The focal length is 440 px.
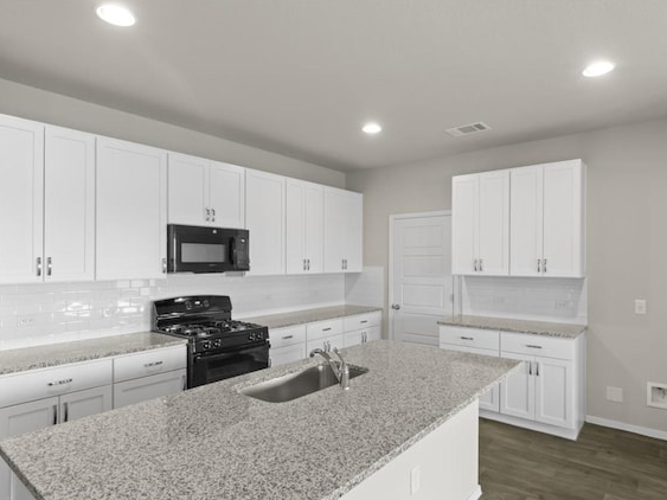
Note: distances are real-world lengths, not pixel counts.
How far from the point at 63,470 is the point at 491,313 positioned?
409 cm

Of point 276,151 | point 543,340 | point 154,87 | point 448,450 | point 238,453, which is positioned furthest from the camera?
point 276,151

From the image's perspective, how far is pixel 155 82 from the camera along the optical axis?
2.91 metres

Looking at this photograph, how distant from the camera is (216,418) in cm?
163

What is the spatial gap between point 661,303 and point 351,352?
2770mm

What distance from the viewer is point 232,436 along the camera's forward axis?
1.47 metres

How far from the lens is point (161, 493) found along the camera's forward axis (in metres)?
1.12

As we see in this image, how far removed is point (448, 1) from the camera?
200cm

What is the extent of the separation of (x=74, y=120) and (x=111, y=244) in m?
0.98

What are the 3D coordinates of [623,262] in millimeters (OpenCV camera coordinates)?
(2538, 109, 3791)

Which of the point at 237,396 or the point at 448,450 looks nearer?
the point at 237,396

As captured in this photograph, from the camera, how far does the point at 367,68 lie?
2.69m

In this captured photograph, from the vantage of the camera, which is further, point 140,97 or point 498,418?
point 498,418

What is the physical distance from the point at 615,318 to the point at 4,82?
5057 mm

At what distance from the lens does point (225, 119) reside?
367 cm

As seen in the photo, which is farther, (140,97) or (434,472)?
(140,97)

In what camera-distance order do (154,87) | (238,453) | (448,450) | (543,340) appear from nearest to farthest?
(238,453) → (448,450) → (154,87) → (543,340)

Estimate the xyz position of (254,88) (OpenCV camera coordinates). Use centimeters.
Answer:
(-55, -112, 302)

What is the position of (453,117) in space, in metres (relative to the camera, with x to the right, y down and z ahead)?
(0.99, -1.09, 3.61)

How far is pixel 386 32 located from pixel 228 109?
5.27 feet

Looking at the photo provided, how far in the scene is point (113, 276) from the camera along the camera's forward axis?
3.12 m

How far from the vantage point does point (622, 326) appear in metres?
3.80

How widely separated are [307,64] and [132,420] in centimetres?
211
